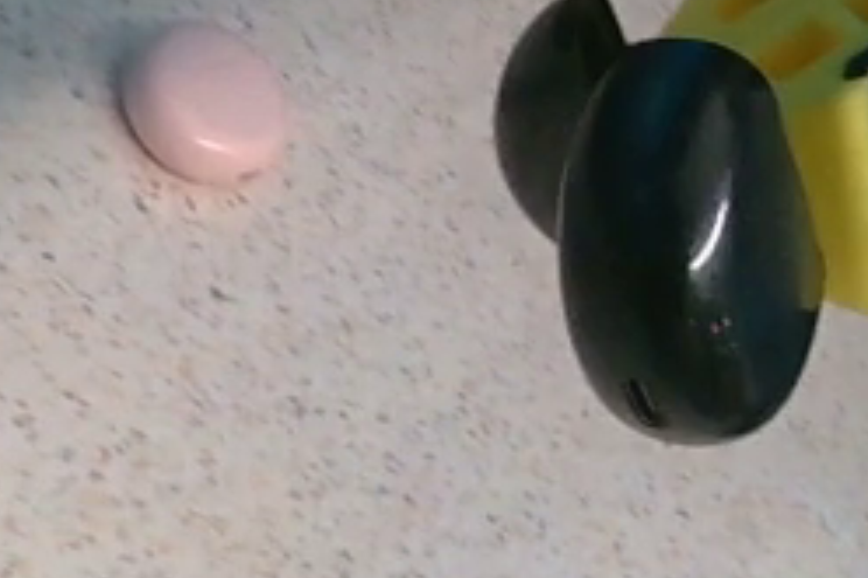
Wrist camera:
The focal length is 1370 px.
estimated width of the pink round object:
46mm
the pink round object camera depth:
376mm
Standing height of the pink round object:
21mm
